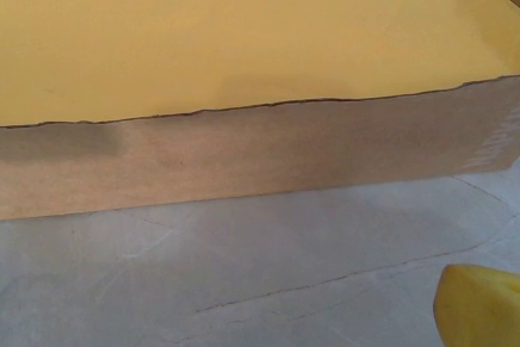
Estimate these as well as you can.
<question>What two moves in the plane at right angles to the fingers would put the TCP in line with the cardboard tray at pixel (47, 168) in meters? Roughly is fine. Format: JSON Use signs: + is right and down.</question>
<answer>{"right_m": -0.04, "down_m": 0.00}</answer>
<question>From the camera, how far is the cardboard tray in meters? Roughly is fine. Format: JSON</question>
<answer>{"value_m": 0.13}</answer>
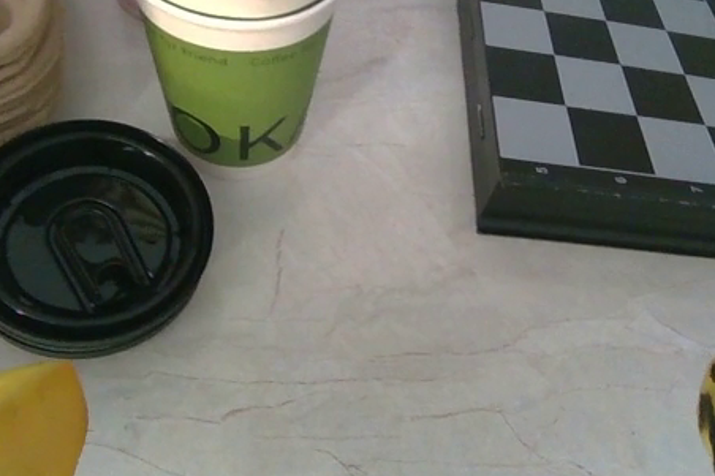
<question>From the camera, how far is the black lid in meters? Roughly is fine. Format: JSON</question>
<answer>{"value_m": 0.25}</answer>
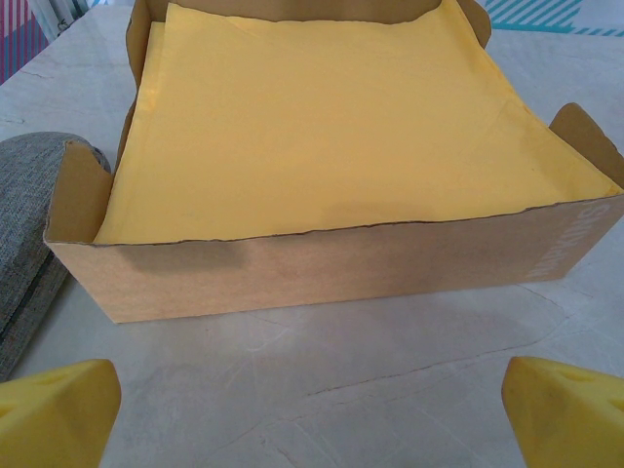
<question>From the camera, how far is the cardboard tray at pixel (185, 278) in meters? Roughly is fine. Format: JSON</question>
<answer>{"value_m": 0.13}</answer>
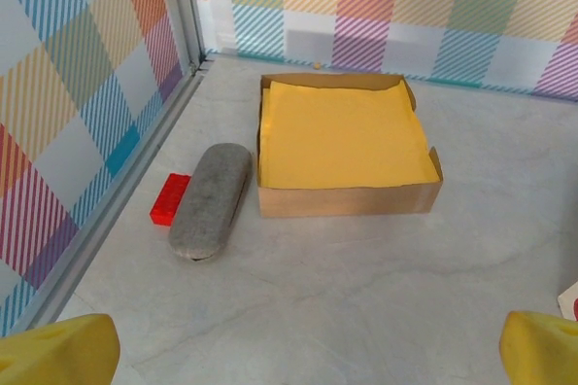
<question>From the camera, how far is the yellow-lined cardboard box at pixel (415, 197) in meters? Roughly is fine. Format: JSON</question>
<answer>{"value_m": 0.44}</answer>
